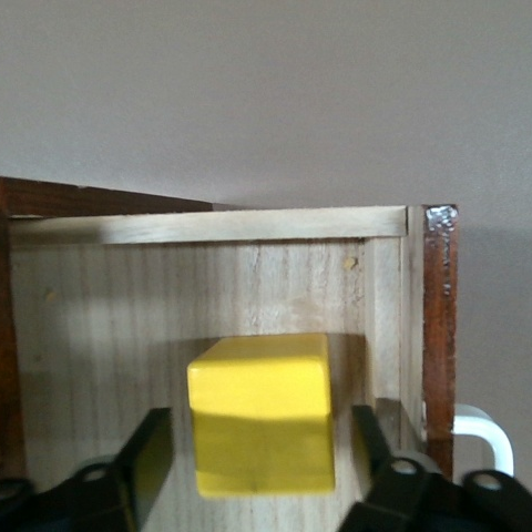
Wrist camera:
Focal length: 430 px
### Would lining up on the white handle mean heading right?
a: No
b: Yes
b

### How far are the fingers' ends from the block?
0.019 meters

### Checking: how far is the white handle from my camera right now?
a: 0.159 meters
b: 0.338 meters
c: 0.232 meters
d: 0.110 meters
a

